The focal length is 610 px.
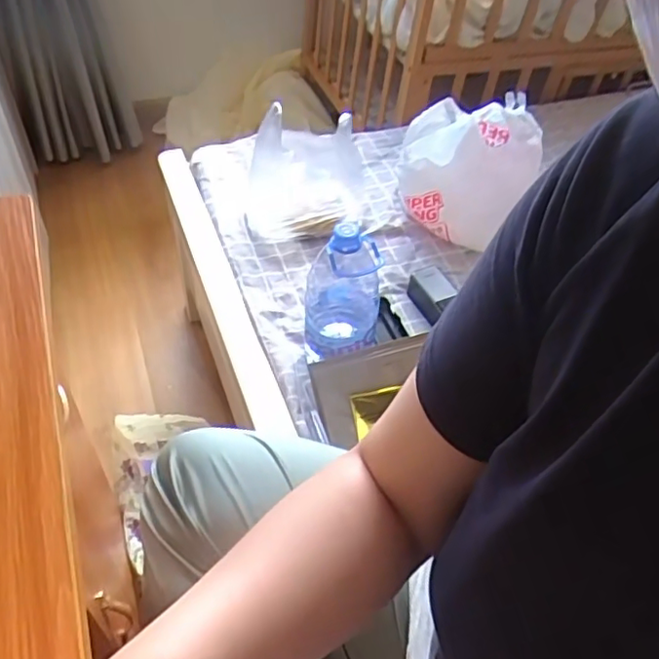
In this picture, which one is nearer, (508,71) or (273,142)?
(273,142)

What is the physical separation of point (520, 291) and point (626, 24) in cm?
139.4

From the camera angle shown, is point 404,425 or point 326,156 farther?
point 326,156

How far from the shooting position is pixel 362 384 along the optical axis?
0.777m

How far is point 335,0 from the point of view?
1552mm

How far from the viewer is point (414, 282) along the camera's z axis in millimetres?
1012

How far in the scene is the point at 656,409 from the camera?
0.226 meters

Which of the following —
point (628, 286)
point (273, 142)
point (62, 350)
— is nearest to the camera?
point (628, 286)

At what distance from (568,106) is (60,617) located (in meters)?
1.461

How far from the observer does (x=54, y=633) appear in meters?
0.335

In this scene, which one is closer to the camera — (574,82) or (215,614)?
(215,614)

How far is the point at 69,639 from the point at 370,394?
19.13 inches

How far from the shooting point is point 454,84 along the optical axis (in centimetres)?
133.2

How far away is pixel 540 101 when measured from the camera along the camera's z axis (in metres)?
1.459

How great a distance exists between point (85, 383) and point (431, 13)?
41.45 inches

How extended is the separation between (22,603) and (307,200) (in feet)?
2.703

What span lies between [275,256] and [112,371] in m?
0.572

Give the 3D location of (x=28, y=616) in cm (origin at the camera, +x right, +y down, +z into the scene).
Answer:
(-16.7, 15.9, 34.1)

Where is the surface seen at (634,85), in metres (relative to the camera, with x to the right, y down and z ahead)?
(0.735, -0.589, 1.483)

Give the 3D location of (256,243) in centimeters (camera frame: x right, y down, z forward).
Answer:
(-12.3, -14.6, 104.0)

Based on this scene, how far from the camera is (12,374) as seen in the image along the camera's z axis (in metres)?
0.450

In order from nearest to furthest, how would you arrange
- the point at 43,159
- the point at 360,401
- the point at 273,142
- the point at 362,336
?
the point at 360,401
the point at 362,336
the point at 273,142
the point at 43,159

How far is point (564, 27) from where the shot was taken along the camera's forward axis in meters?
1.327
